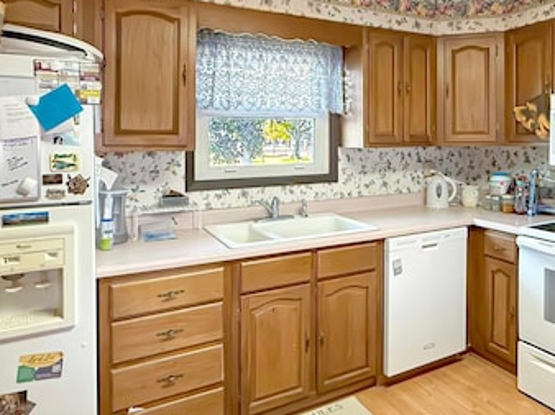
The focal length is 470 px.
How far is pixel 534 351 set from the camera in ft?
7.89

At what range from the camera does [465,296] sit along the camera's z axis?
283 cm

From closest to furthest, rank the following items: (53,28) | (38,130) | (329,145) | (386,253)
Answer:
1. (38,130)
2. (53,28)
3. (386,253)
4. (329,145)

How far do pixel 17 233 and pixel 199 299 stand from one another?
783mm

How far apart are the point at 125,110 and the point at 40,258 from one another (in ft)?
2.88

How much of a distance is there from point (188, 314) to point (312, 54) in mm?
1754

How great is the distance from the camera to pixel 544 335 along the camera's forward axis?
2338 millimetres

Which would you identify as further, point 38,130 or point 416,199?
point 416,199

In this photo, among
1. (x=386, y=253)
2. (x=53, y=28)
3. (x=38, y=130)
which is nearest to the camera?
(x=38, y=130)

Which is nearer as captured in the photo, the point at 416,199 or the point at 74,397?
the point at 74,397

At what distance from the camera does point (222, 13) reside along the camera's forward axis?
2.46 m

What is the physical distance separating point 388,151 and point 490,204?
0.80 meters

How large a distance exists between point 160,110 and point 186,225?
696mm

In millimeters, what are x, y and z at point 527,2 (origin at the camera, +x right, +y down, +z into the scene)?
(1614, -1321, 2778)

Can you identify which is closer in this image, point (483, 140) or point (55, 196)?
point (55, 196)

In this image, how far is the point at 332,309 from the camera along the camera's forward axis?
2.46 meters

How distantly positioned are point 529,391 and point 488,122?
5.32ft

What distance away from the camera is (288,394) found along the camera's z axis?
2397 millimetres

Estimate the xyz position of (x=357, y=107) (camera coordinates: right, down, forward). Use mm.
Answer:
(521, -644, 2923)

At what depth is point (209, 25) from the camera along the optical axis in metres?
2.44

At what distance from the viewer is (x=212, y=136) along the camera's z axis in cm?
280

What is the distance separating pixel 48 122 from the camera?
1.63 m

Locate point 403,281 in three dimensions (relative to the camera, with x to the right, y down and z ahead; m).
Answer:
(0.72, 0.41, 2.59)
